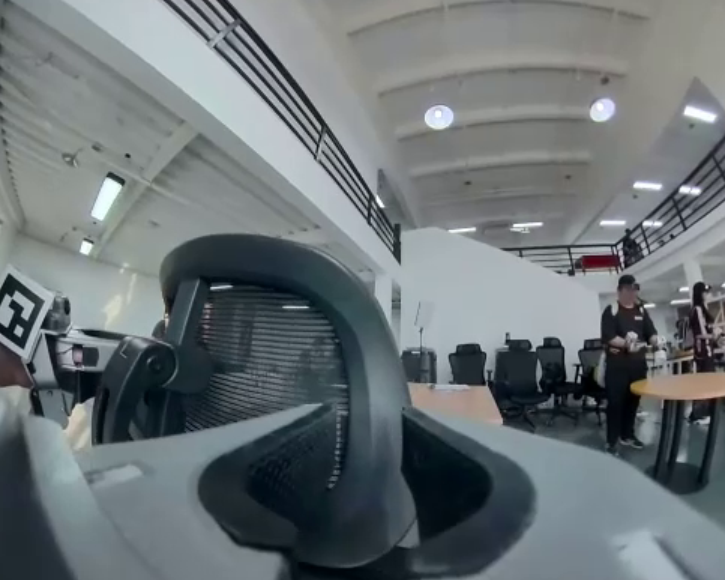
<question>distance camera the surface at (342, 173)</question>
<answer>The camera is separated from the surface at (342, 173) by 2.80 m.</answer>
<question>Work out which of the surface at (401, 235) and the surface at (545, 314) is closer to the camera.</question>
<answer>Comparing how far the surface at (401, 235) and the surface at (545, 314) are from the camera, the nearer is the surface at (545, 314).</answer>
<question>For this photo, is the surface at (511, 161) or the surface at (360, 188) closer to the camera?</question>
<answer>Checking the surface at (511, 161) against the surface at (360, 188), the one with less depth is the surface at (360, 188).</answer>
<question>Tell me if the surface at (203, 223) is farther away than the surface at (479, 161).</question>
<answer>no</answer>
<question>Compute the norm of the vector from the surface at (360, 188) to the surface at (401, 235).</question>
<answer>The surface at (401, 235) lies at a distance from the surface at (360, 188) of about 1.73 m.</answer>
